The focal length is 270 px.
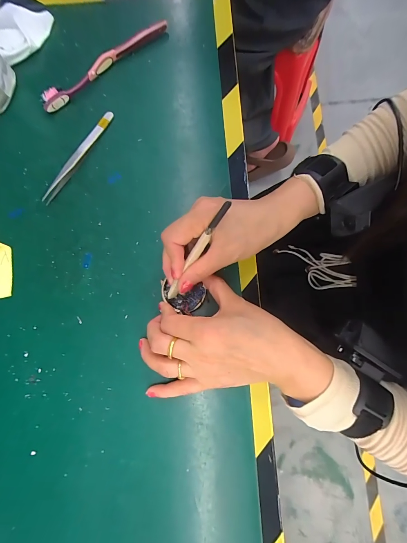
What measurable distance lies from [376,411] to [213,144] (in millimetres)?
305

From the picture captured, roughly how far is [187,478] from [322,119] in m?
1.333

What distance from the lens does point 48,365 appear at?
266mm

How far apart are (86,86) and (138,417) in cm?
37.0

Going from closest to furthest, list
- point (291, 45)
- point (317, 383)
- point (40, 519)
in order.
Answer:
point (317, 383), point (40, 519), point (291, 45)

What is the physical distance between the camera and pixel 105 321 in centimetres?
27.2

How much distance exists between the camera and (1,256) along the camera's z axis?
0.286 meters

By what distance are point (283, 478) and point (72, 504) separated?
2.982 ft

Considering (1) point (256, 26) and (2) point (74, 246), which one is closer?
(2) point (74, 246)

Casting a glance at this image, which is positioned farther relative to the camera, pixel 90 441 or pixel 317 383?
pixel 90 441

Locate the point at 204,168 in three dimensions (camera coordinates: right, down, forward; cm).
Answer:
(0.1, -11.7, 30.6)

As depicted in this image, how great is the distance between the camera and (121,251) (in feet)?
0.941

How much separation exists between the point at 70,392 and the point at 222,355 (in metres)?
0.157

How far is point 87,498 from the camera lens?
0.797ft

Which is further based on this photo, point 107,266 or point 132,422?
point 107,266

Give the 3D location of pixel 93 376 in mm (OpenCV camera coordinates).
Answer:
(-107, 102, 263)

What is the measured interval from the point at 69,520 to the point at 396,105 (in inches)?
19.55

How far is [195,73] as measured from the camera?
32.9 centimetres

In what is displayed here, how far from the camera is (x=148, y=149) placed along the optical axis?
1.026 ft

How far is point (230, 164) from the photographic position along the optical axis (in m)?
0.305

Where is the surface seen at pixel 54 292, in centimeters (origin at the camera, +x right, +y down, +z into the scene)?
(-15.4, 2.2, 27.9)

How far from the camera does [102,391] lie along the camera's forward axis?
260 millimetres

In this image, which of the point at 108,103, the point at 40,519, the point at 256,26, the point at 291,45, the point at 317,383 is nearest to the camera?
the point at 317,383
